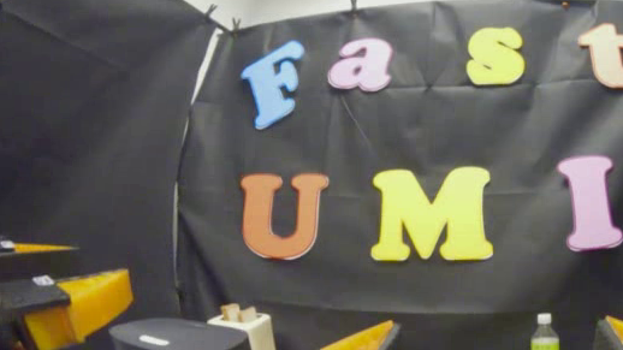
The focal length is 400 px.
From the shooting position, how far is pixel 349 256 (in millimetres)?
1102

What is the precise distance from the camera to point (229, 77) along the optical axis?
4.839 feet

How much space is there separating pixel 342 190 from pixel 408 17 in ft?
2.44

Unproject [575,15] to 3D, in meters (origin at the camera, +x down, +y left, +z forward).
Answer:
(-0.685, -0.873, 1.027)

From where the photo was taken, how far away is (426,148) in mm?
1118

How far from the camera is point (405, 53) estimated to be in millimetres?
1232

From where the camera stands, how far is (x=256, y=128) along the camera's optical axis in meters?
1.35

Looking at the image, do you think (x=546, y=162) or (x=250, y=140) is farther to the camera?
(x=250, y=140)

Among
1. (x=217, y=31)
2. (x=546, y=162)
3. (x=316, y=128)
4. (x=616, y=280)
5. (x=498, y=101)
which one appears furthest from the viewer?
(x=217, y=31)

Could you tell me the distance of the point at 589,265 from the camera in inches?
31.05

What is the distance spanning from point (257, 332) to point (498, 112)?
0.98 metres

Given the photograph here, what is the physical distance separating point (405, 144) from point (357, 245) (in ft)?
1.23

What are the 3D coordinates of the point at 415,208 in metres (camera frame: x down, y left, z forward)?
(0.111, -0.298, 1.074)

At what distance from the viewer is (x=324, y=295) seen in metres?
1.09

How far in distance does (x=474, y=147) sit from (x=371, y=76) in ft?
1.46

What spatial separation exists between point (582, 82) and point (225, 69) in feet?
4.35

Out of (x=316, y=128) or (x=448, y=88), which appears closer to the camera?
(x=448, y=88)

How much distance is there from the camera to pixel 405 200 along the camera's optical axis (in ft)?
3.59

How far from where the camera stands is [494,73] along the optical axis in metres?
1.08

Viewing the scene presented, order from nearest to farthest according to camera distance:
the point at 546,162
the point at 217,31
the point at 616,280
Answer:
1. the point at 616,280
2. the point at 546,162
3. the point at 217,31

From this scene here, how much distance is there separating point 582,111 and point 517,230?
46.7 cm

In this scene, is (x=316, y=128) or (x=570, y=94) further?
(x=316, y=128)

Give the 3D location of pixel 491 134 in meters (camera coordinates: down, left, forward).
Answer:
(-0.141, -0.525, 1.037)
